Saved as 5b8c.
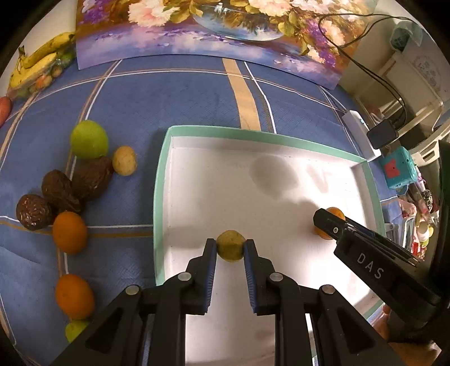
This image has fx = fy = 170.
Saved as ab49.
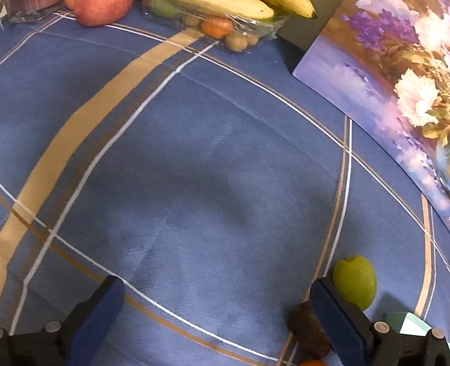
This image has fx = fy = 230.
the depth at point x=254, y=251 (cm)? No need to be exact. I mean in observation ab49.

The camera is 16 cm from point x=254, y=251.

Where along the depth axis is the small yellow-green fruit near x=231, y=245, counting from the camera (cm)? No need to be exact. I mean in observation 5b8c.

The depth is 11 cm.

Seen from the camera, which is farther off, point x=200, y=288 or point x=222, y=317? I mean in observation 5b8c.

It would be point x=222, y=317.

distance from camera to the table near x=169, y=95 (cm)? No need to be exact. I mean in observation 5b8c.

Its depth is about 17 cm.

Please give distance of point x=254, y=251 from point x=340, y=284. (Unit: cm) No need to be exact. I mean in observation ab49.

It's about 8 cm.

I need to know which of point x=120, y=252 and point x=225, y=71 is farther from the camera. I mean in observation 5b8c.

Farther: point x=225, y=71

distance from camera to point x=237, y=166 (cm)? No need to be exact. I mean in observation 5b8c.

Point x=237, y=166 sits about 17 cm away.

